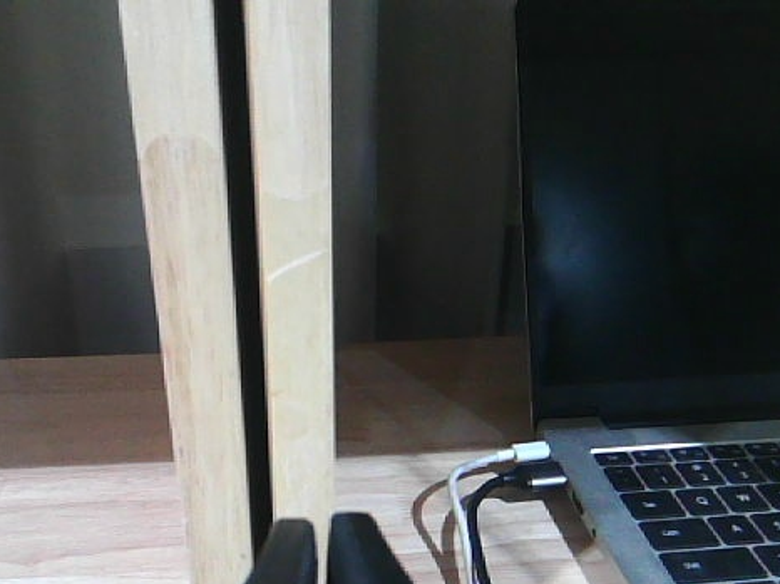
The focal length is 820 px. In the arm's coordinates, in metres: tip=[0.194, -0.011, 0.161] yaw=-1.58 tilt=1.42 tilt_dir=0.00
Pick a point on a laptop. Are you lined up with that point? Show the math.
Laptop: at (745, 501)
Where the gripper would land if lowered vertically: below the image
Error right in the image ≈ 0.185 m
Error up in the image ≈ 0.193 m
Image right, in the arm's axes = (cos(yaw), sin(yaw)) = (cos(-1.58), sin(-1.58)) = (-0.009, -1.000)
Image up, in the arm's axes = (-sin(yaw), cos(yaw)) = (1.000, -0.009)
Move = error right × image right + error up × image up = 0.185 × (-0.009, -1.000) + 0.193 × (1.000, -0.009) = (0.191, -0.187) m
Goal = tip + move = (0.194, -0.011) + (0.191, -0.187) = (0.385, -0.198) m
Length of the move = √(0.191² + (-0.187)²) = 0.267 m
Lined up (within 0.02 m)? 0.267 ≥ 0.02, so no
